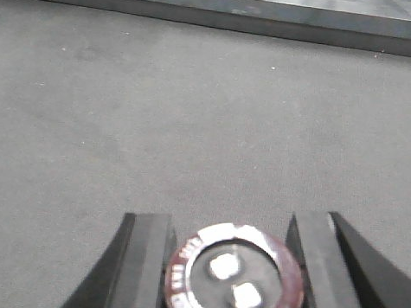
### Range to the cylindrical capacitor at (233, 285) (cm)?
The cylindrical capacitor at (233, 285) sits about 9.1 centimetres away.

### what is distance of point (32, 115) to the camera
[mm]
Estimated at 686 millimetres.

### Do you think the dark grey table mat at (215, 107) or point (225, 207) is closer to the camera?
I'd say point (225, 207).

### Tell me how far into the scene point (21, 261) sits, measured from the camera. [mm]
Its depth is about 504 millimetres.

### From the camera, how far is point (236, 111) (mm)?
Somewhere near 706 millimetres.

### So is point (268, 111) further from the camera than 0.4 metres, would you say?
yes

